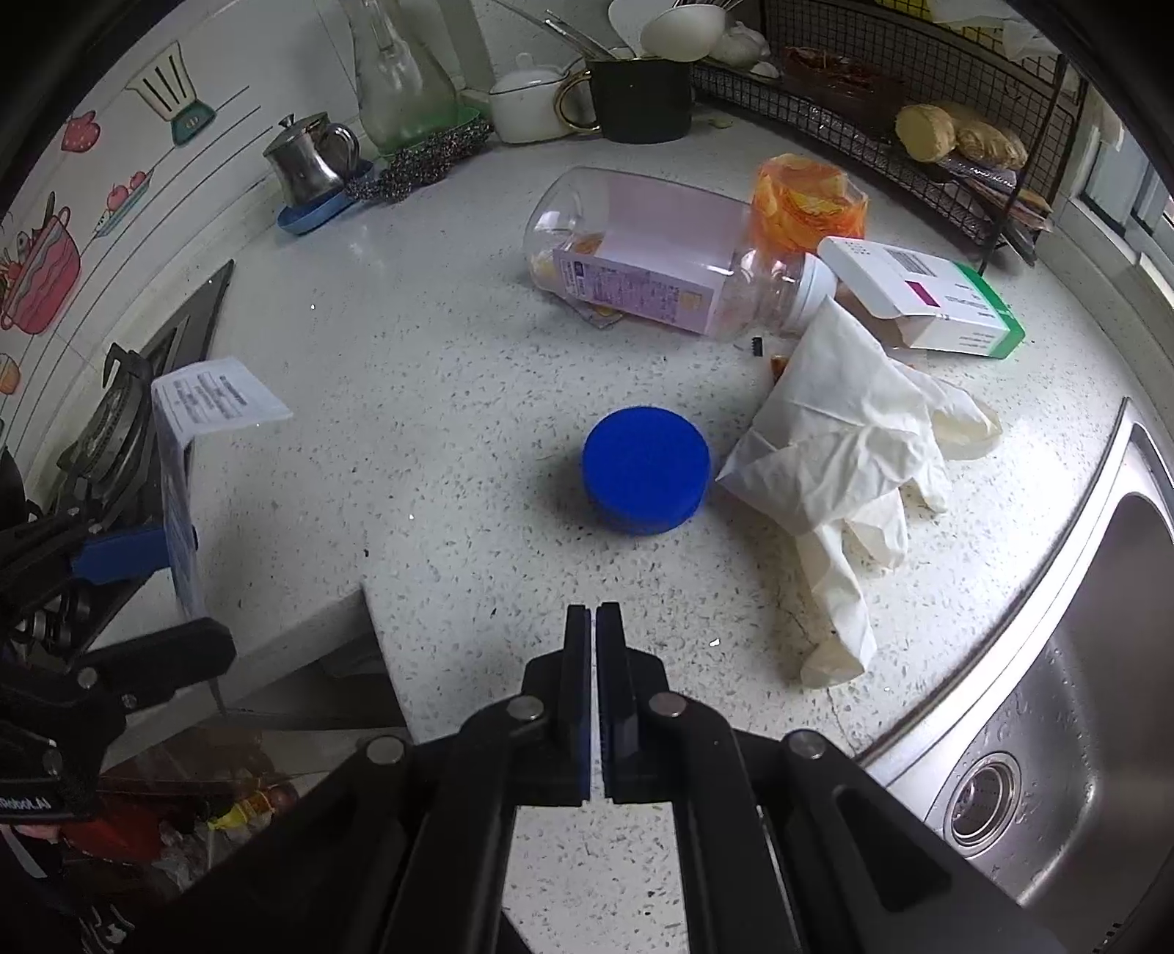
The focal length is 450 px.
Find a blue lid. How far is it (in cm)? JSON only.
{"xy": [646, 470], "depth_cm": 14.2}
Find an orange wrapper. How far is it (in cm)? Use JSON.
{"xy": [804, 199], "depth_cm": 15.6}
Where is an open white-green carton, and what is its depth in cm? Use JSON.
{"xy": [932, 301], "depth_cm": 12.9}
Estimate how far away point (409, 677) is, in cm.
14.7
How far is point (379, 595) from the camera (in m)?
0.157
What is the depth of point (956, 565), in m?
0.131
